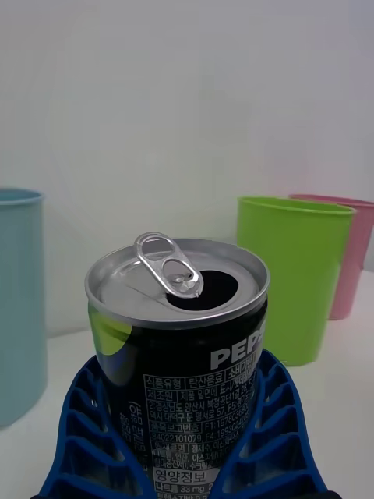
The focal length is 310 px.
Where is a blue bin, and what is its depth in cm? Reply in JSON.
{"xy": [22, 330], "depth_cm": 29.9}
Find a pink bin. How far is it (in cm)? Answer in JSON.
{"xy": [361, 226], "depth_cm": 53.7}
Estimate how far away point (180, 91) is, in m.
0.475
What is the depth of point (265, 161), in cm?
60.1
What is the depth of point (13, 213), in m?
0.261
